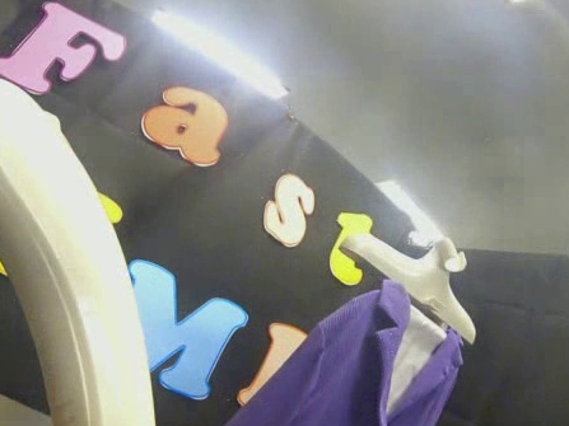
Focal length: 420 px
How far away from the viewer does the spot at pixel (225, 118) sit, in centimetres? 106.7 centimetres
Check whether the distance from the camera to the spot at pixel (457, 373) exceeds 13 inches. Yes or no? yes
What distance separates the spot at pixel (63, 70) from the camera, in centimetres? 79.2 centimetres
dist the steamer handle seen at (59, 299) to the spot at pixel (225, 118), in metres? 1.025 metres
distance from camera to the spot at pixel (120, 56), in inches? 35.4 inches
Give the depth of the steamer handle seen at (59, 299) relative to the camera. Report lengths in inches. 3.6 inches
